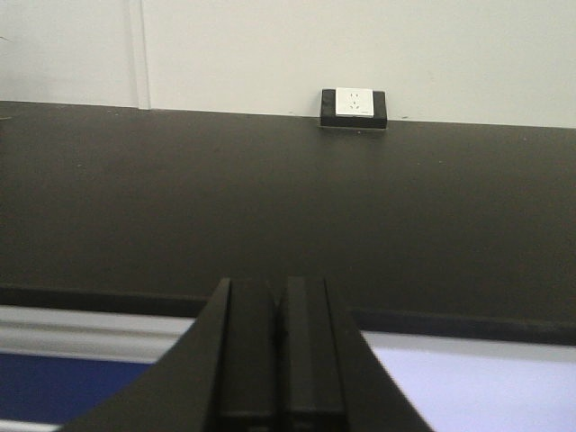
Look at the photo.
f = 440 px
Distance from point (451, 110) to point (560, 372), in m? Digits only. 0.742
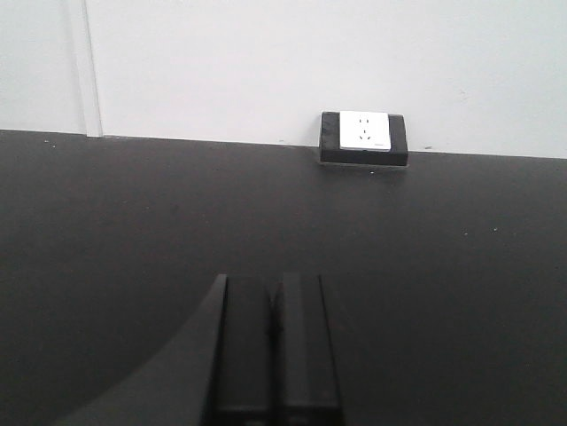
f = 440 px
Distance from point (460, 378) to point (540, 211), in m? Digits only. 0.374
